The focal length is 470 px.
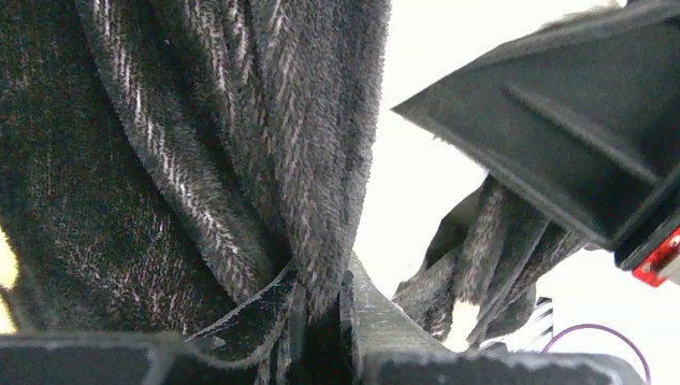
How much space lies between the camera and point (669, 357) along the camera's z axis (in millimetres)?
619

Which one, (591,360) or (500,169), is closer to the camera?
(591,360)

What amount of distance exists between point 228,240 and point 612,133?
110 millimetres

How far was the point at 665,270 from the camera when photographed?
116mm

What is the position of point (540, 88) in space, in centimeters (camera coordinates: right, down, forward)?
(5.8, -3.0, 13.2)

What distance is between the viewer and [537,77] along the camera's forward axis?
13.1cm

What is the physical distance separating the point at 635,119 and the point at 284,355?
113 millimetres

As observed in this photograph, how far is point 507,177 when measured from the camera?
0.140m

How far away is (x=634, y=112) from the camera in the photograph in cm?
12.4

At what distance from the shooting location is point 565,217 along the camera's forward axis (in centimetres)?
13.2

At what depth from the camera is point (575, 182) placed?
0.450ft

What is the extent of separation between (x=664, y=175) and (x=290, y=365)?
4.14 inches

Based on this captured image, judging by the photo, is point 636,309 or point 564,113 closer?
point 564,113

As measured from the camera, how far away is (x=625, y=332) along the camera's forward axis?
65.7 cm

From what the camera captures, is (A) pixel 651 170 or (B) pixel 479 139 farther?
(B) pixel 479 139

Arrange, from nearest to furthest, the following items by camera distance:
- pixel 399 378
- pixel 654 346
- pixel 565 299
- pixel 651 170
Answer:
pixel 399 378 < pixel 651 170 < pixel 654 346 < pixel 565 299

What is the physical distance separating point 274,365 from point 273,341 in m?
0.013

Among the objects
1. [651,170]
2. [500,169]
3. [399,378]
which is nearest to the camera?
[399,378]

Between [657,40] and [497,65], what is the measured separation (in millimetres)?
39

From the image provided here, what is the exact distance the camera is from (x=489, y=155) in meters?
0.144

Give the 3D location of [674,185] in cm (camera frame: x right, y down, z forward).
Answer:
(8.5, -0.2, 11.5)

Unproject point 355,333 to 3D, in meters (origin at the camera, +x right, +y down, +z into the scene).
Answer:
(0.003, 0.024, 0.079)
